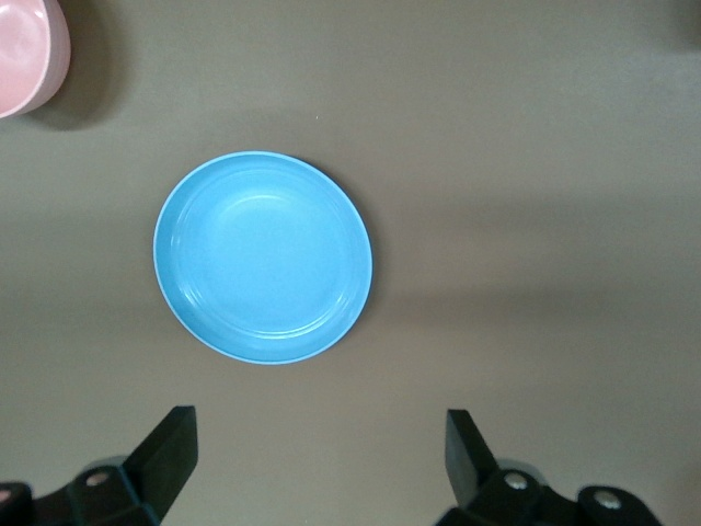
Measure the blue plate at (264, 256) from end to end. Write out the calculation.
Physical size ~ 19.8 cm
Endpoints: (153, 257), (370, 257)
Size in the image = 370 - 153 = 217 px
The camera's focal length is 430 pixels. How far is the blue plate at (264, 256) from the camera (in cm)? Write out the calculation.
Depth = focal length * physical size / size in the image = 430 * 19.8 / 217 = 39.2 cm
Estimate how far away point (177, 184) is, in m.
0.39
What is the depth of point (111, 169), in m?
0.39
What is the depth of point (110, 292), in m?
0.42
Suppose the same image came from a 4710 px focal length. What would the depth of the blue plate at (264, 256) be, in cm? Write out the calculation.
Depth = focal length * physical size / size in the image = 4710 * 19.8 / 217 = 429.8 cm
